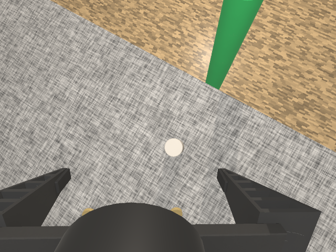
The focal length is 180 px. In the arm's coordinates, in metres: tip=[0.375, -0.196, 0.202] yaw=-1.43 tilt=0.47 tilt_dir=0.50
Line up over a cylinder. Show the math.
Cylinder: at (174, 147)
Going straight down, the gripper lands at: (172, 156)
Error right in the picture ≈ 0.003 m
Error up in the picture ≈ 0.015 m
Picture right, in the arm's axes = (cos(yaw), sin(yaw)) = (cos(-1.43), sin(-1.43)) = (0.140, -0.990)
Picture up, in the arm's axes = (-sin(yaw), cos(yaw)) = (0.990, 0.140)
Move = error right × picture right + error up × picture up = 0.003 × (0.140, -0.990) + 0.015 × (0.990, 0.140) = (0.015, -0.001) m
Target = tip + move = (0.375, -0.196) + (0.015, -0.001) = (0.390, -0.197) m
Length of the move = √(0.015² + (-0.001)²) = 0.015 m
Lined up to begin with (within 0.02 m)? 0.015 < 0.02, so yes
